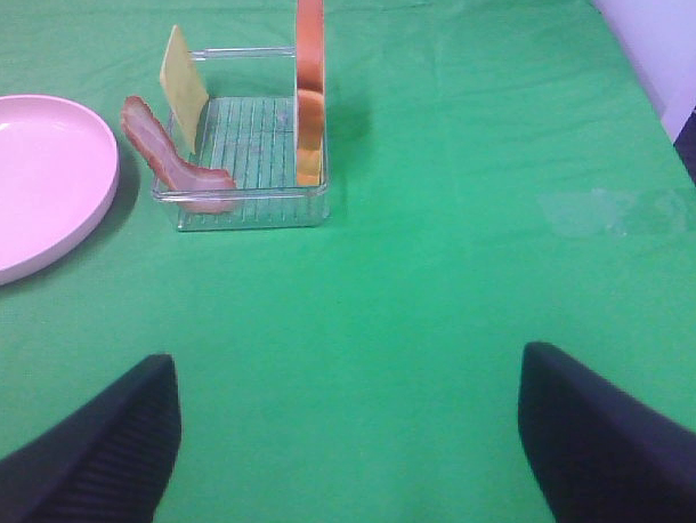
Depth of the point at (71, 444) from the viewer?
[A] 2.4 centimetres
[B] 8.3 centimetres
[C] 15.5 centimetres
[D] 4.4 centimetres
B
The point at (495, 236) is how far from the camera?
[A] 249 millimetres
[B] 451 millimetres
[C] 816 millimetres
B
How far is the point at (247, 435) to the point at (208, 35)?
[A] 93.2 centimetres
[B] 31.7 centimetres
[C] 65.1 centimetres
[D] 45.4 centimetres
D
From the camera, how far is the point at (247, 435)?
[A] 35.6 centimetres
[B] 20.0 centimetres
A
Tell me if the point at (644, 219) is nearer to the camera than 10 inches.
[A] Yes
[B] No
B
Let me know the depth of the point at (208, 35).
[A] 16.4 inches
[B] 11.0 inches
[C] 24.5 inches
C
